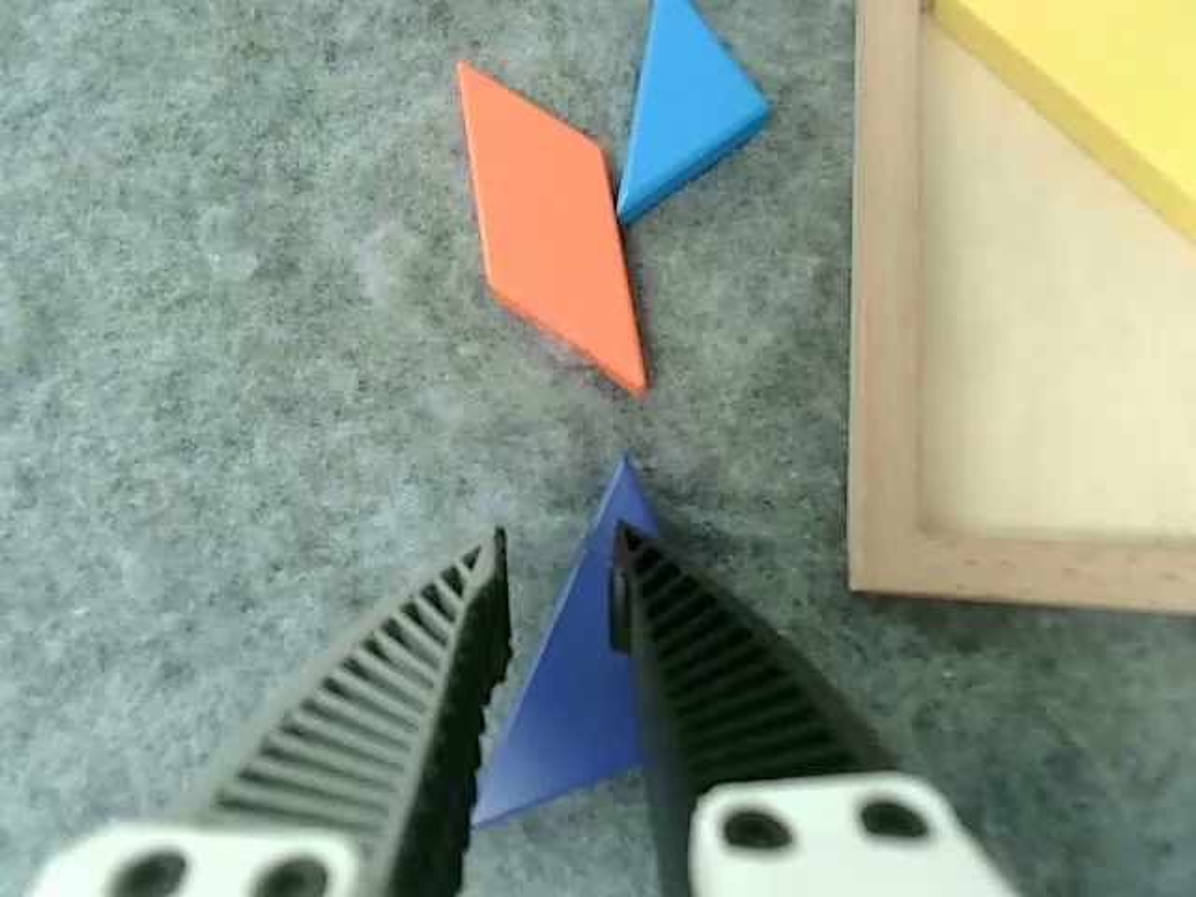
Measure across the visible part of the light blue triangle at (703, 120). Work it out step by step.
Actual span: about 2.3 cm
Endpoints: (632, 107), (755, 131)
Apparent span = sqrt((755 - 632)^2 + (131 - 107)^2) = 125 px
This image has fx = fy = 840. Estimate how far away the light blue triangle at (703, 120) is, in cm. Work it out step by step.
Distance from the camera = focal length * actual span / apparent span = 840 * 2.3 / 125 = 15.5 cm
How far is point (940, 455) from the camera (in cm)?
14.6
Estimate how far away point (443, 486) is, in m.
0.155
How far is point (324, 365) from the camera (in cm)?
16.3
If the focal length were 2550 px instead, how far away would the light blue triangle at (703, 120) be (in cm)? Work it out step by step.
Distance from the camera = focal length * actual span / apparent span = 2550 * 2.3 / 125 = 46.9 cm
